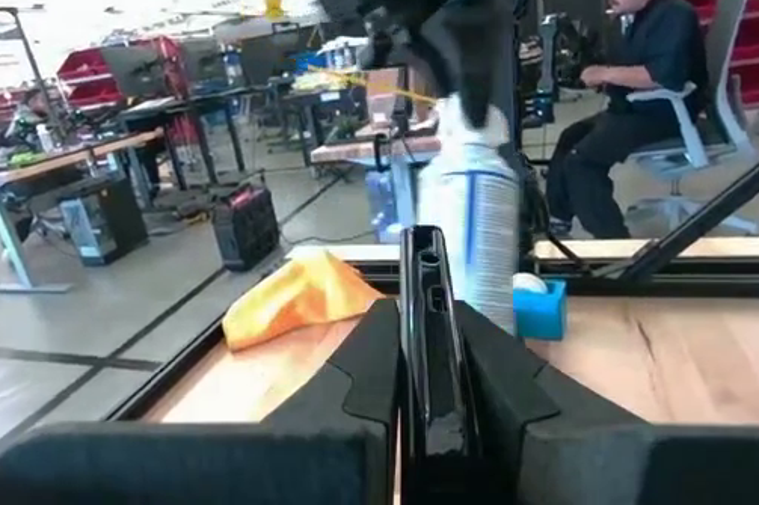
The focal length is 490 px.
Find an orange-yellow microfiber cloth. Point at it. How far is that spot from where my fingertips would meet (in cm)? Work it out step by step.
Where the fingertips would meet: at (417, 323), depth ≈ 11.0 cm
Orange-yellow microfiber cloth: at (316, 293), depth ≈ 65.4 cm
Forward = object depth − fingertip depth = 65.4 − 11.0 = 54.4 cm
Right of the fingertips ≈ -8.4 cm
Down from the fingertips ≈ 5.4 cm
Distance = √(forward² + right² + down²) = √(54.4² + (-8.4)² + 5.4²) = 55.3 cm
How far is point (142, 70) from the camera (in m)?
4.493
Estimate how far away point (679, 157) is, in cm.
227.5
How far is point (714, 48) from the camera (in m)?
2.118
